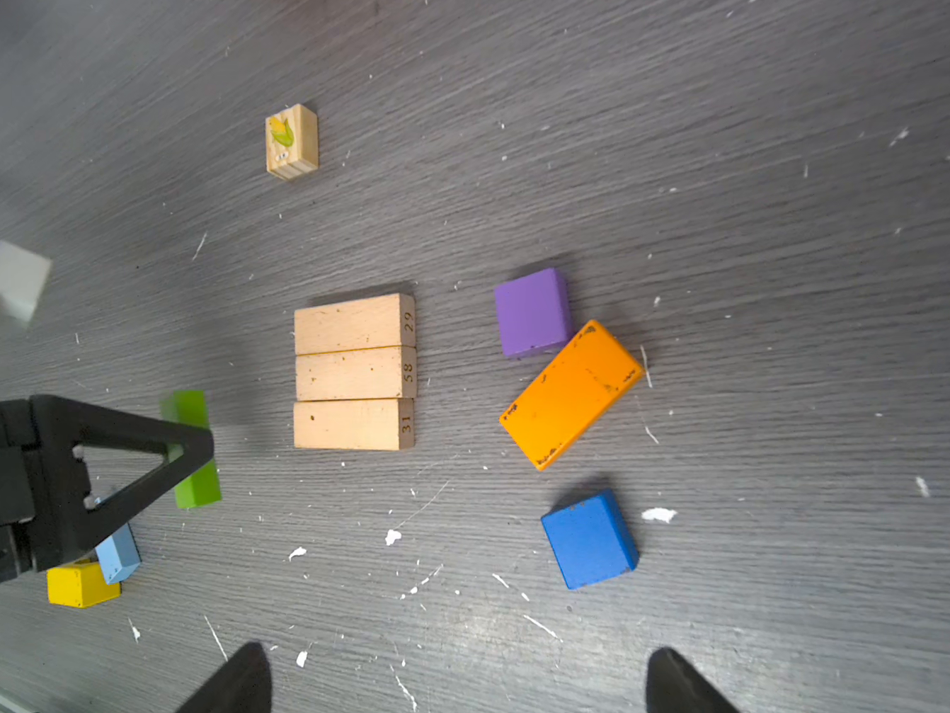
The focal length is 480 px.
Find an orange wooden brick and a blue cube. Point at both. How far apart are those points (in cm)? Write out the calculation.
Orange wooden brick: pixel (592, 372), depth ≈ 19.4 cm
Blue cube: pixel (587, 532), depth ≈ 19.3 cm
Gap across the image ≈ 6.1 cm
Depth gap = 19.4 - 19.3 = 0.1 cm
Straight-line distance = √(gap across the image² + depth gap²) = √(6.1² + 0.1²) = 6.1 cm
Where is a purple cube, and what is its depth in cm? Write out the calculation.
Pixel: (531, 308)
Edge pixels: (525, 276), (540, 350)
Size in pixels = √((540 - 525)² + (350 - 276)²) = 76 px
Actual size ≈ 3.1 cm
Depth = focal length · actual size / size in pixels = 480 · 3.1 / 76 = 19.6 cm
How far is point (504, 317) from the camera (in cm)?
21.2
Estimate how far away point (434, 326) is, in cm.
24.7
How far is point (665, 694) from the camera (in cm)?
8.5
